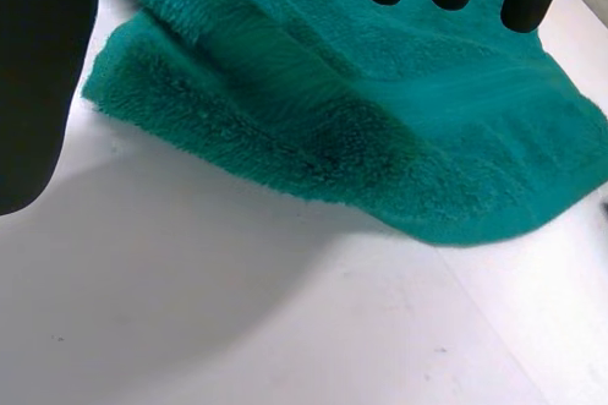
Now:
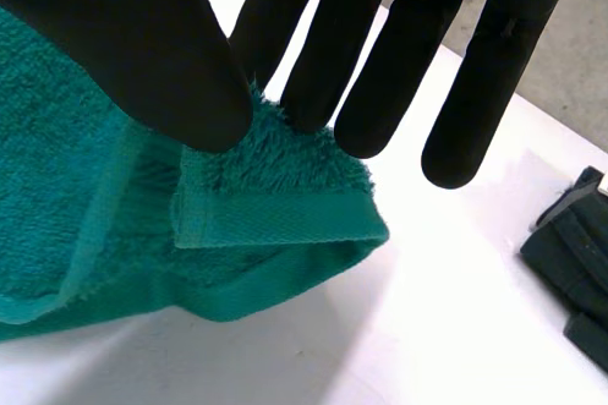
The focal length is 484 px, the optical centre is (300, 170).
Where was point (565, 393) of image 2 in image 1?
out of view
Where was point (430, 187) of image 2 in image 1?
hidden
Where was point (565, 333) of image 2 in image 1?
out of view
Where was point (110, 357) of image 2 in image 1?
hidden
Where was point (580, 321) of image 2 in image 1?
out of view
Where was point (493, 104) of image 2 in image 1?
moved
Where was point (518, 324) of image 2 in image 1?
[588, 261]
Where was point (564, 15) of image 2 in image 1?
out of view
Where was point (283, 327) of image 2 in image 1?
hidden
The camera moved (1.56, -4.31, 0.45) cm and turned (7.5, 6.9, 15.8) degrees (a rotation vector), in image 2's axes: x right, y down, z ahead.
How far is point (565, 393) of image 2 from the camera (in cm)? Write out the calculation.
Match in image 1: out of view, so can't triangulate
Estimated depth ≈ 24.6 cm
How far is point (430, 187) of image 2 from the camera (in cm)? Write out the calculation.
Match in image 1: hidden, so can't triangulate
Estimated depth ≈ 34.0 cm
